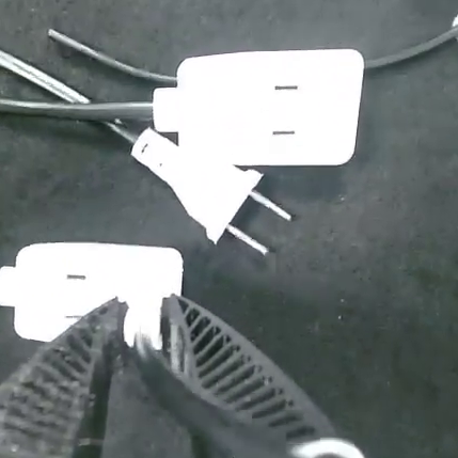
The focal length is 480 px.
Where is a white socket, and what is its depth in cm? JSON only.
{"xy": [90, 289], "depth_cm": 13.3}
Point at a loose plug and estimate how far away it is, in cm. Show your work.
Location: (205, 192)
Edge pixels: (185, 210), (234, 166)
Size in the image = √((234 - 185)² + (210 - 166)²) = 66 px
Physical size ≈ 2.0 cm
Depth = focal length · physical size / size in the image = 480 · 2.0 / 66 = 14.5 cm
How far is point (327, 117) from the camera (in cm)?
13.2
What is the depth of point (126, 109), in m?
0.147
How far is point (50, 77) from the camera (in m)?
0.153
